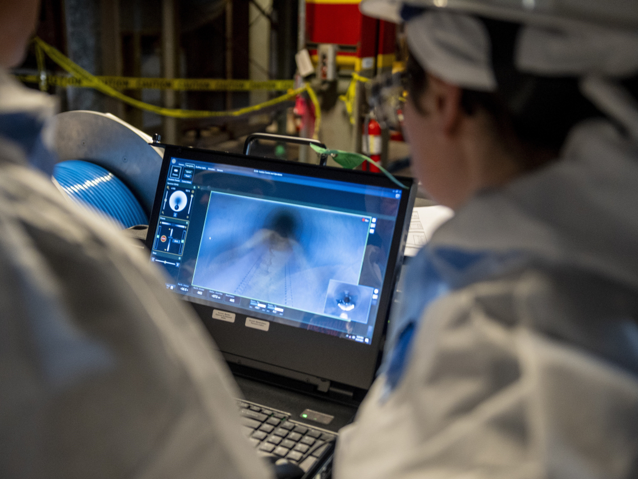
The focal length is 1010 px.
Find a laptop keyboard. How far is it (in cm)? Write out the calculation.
Pixel: (283, 435)
Opposite edges: (239, 413), (324, 452)
Size in the image = √((324 - 239)² + (452 - 413)²) = 94 px
Actual size ≈ 12.9 cm
Depth = focal length · actual size / size in the image = 1010 · 12.9 / 94 = 138.6 cm
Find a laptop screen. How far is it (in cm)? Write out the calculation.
Pixel: (276, 243)
Opposite edges: (156, 213), (392, 271)
Size in the image = √((392 - 156)² + (271 - 213)²) = 243 px
Actual size ≈ 37.2 cm
Depth = focal length · actual size / size in the image = 1010 · 37.2 / 243 = 154.6 cm
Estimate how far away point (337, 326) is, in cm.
149.6
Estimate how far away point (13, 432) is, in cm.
96.5
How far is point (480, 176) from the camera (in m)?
1.142
